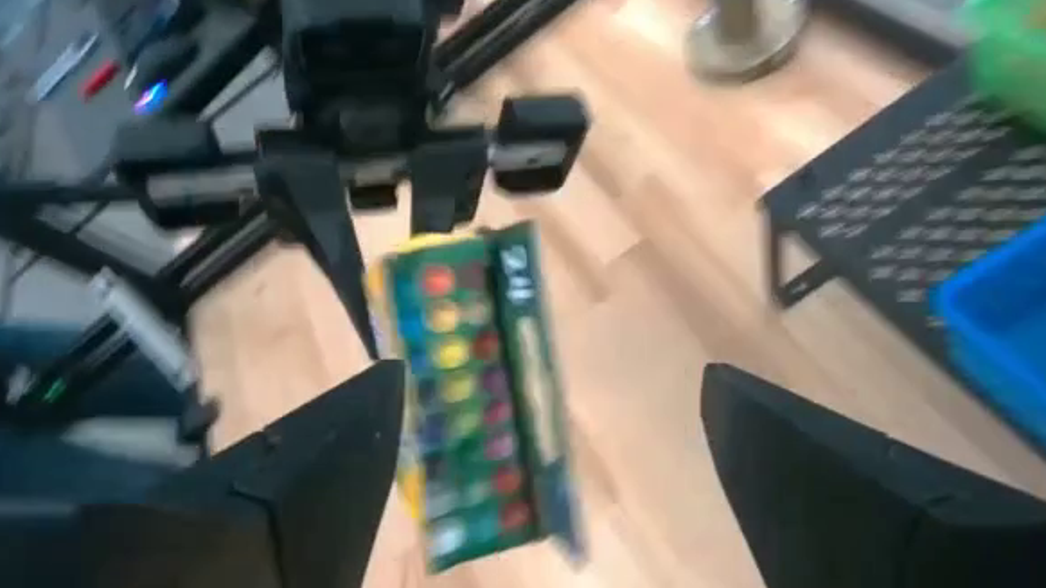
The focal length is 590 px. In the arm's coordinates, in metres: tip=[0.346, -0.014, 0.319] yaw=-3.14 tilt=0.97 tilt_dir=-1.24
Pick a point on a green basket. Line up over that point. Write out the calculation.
Green basket: at (1025, 13)
Spot straight below the gripper: (742, 556)
Error right in the image: about 0.181 m
Error up in the image: about 0.206 m
Image right, in the arm's axes = (cos(yaw), sin(yaw)) = (cos(-3.14), sin(-3.14)) = (-1.000, -0.002)
Image up, in the arm's axes = (-sin(yaw), cos(yaw)) = (0.002, -1.000)
Move = error right * image right + error up * image up = 0.181 * (-1.000, -0.002) + 0.206 * (0.002, -1.000) = (-0.181, -0.206) m
Goal = tip + move = (0.346, -0.014) + (-0.181, -0.206) = (0.165, -0.220) m
Length of the move = sqrt((-0.181)^2 + (-0.206)^2) = 0.274 m
Lined up before moving (within 0.02 m)? 0.274 >= 0.02, so no
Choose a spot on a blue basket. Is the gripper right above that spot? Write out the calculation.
Blue basket: at (1009, 304)
Spot straight below the gripper: (742, 556)
Error right in the image: about 0.131 m
Error up in the image: about 0.072 m
Image right, in the arm's axes = (cos(yaw), sin(yaw)) = (cos(-3.14), sin(-3.14)) = (-1.000, -0.002)
Image up, in the arm's axes = (-sin(yaw), cos(yaw)) = (0.002, -1.000)
Move = error right * image right + error up * image up = 0.131 * (-1.000, -0.002) + 0.072 * (0.002, -1.000) = (-0.131, -0.072) m
Goal = tip + move = (0.346, -0.014) + (-0.131, -0.072) = (0.215, -0.086) m
Length of the move = sqrt((-0.131)^2 + (-0.072)^2) = 0.149 m
Lined up (within 0.02 m)? 0.149 >= 0.02, so no
